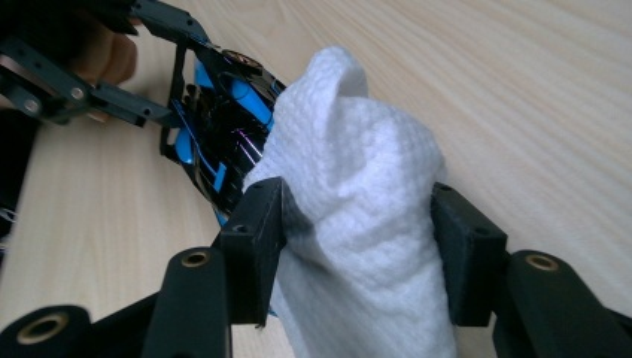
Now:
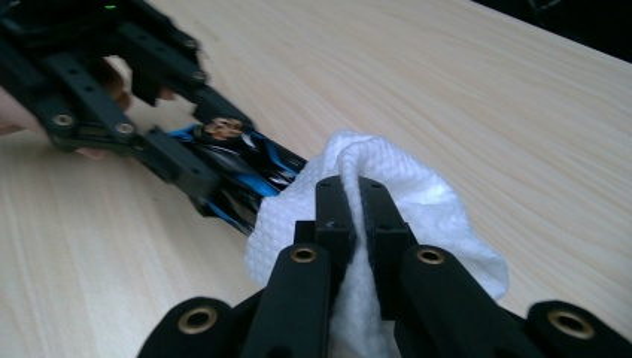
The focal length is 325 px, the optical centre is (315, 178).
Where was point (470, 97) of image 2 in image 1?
out of view
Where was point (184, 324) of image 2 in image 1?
on the gripper
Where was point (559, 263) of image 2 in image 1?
out of view
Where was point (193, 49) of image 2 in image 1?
moved
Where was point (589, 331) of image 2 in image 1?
on the gripper
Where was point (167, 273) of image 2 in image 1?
[200, 218]
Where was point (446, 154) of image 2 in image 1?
[564, 47]
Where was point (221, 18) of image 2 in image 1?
out of view
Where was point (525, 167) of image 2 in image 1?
out of view
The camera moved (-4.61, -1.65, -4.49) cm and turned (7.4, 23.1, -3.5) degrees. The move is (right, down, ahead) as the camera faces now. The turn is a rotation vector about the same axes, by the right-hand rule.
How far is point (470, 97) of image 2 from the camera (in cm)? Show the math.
Match in image 1: out of view, so can't triangulate
Depth by eye ≈ 28.2 cm
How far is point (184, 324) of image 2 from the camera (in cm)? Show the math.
Match in image 1: it moves with the camera, so can't triangulate
Depth by eye ≈ 5.1 cm
